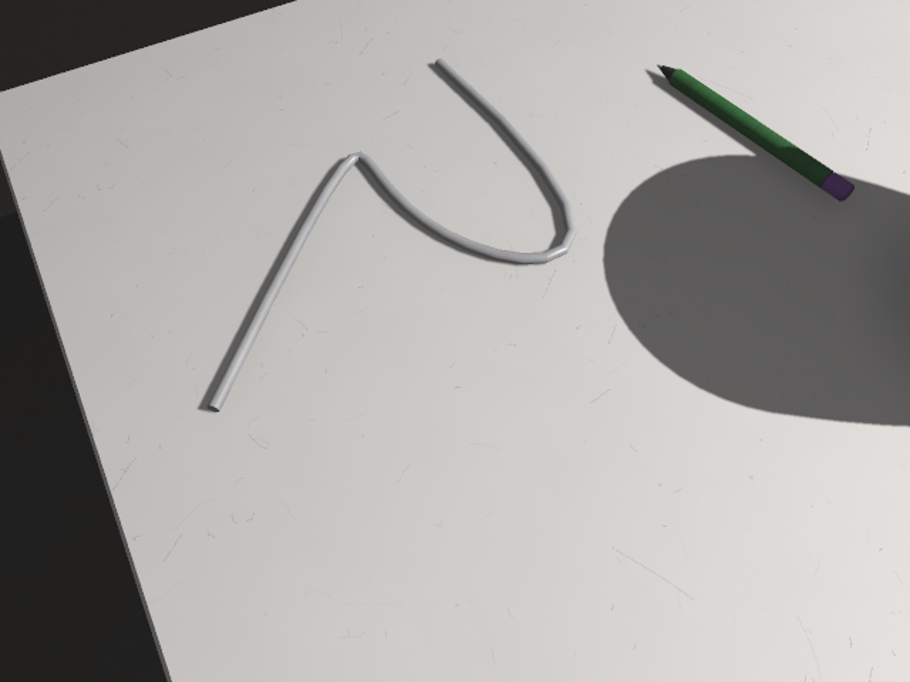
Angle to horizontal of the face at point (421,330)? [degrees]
0
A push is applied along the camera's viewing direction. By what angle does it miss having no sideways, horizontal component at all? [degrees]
33
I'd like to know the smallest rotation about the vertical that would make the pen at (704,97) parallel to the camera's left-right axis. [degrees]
52
